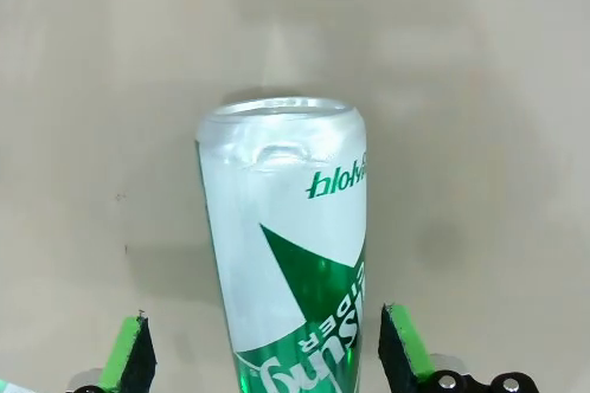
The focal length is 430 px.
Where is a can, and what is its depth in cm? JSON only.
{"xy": [282, 159], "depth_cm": 10.2}
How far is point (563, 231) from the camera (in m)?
0.162
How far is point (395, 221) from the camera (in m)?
0.167
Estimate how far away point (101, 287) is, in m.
0.194
